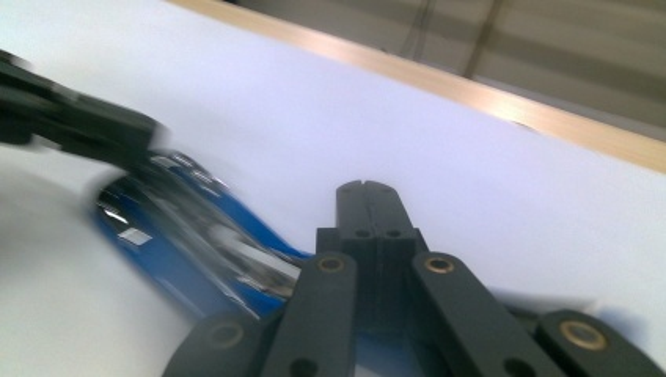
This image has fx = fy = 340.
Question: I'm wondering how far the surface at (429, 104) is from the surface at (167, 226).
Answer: 232 millimetres

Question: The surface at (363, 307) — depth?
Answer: 79 millimetres

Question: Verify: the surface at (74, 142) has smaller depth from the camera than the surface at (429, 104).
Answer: yes

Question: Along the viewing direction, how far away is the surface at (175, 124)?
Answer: 237 millimetres

